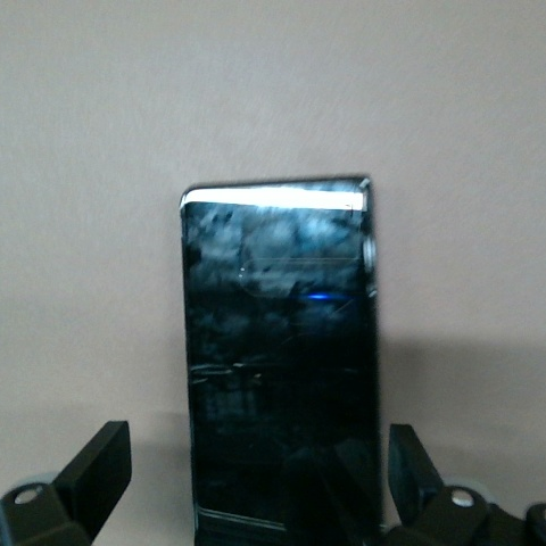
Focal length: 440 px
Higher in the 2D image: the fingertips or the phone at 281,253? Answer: The phone at 281,253.
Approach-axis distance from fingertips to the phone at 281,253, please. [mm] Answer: Around 8 mm.
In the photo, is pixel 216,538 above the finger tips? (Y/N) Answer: N.
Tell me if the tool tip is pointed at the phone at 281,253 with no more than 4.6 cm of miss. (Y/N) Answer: N.
